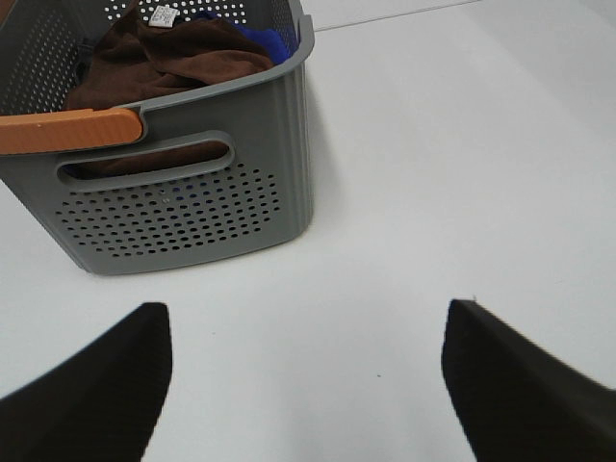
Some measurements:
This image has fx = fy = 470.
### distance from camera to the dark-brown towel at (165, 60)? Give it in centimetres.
I'd say 49.8 cm.

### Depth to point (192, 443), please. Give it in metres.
About 0.344 m from the camera.

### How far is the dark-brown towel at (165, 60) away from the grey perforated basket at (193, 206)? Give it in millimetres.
My estimate is 206 mm.

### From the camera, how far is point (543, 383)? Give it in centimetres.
Around 8.0 cm.

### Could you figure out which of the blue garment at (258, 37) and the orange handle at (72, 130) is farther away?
The blue garment is the farther one.

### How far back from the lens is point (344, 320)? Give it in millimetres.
Its depth is about 397 mm.

